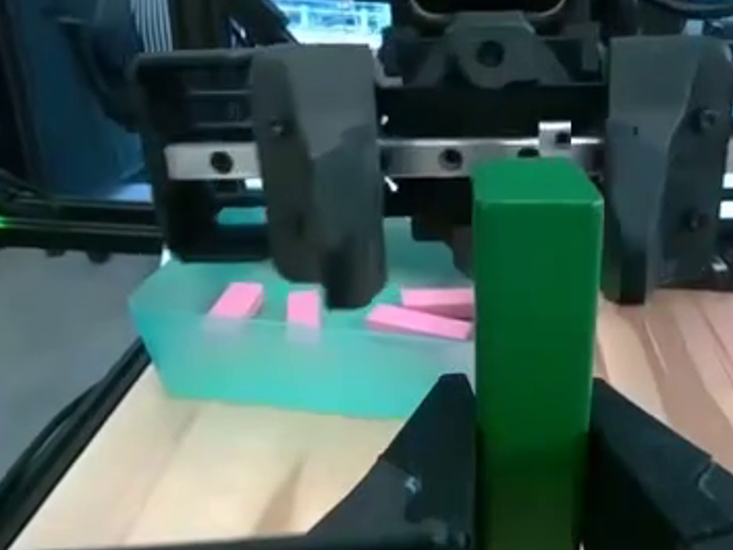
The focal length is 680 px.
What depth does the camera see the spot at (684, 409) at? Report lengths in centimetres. About 41.8 centimeters from the camera.
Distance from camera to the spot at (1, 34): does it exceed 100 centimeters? yep
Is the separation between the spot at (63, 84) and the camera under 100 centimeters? nope
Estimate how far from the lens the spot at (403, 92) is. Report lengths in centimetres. Roughly 17.2 centimeters from the viewpoint.
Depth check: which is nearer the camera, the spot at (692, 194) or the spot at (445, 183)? Closer: the spot at (692, 194)
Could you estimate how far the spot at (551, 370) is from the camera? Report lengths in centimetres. It's roughly 7.7 centimeters from the lens.
